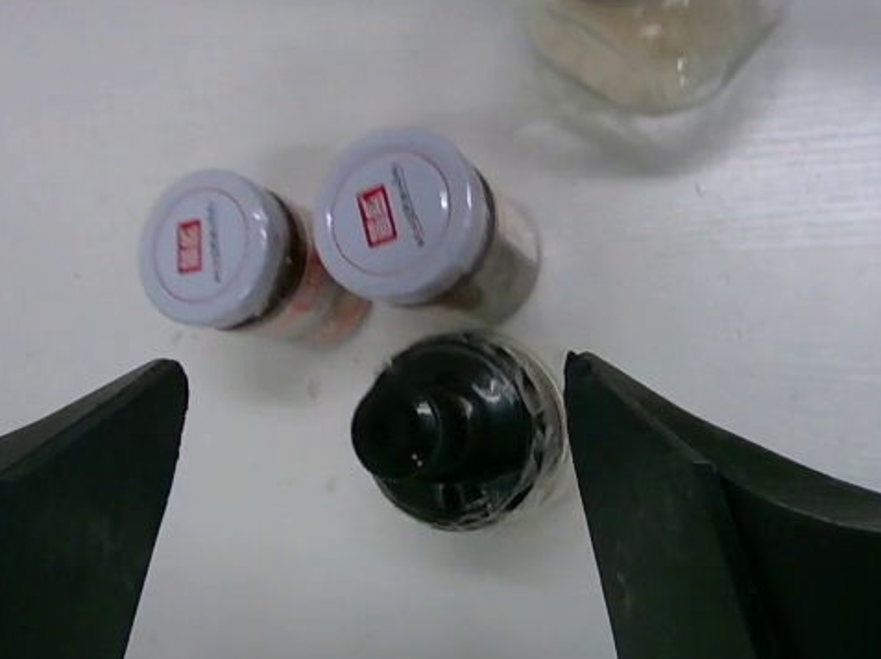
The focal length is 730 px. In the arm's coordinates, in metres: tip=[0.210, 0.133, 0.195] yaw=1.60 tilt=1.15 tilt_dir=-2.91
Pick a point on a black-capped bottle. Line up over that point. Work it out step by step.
Black-capped bottle: pixel (455, 434)
Going straight down, the gripper lands at: (465, 390)
Error right in the picture ≈ 0.000 m
Error up in the picture ≈ -0.012 m
Picture right, in the arm's axes = (cos(yaw), sin(yaw)) = (cos(1.60), sin(1.60)) = (-0.029, 1.000)
Picture up, in the arm's axes = (-sin(yaw), cos(yaw)) = (-1.000, -0.029)
Move = error right × picture right + error up × picture up = 0.000 × (-0.029, 1.000) + (-0.012) × (-1.000, -0.029) = (0.012, 0.000) m
Goal = tip + move = (0.210, 0.133) + (0.012, 0.000) = (0.222, 0.133) m
Length of the move = √(0.012² + 0.000²) = 0.012 m
Already lined up (within 0.02 m)? 0.012 < 0.02, so yes
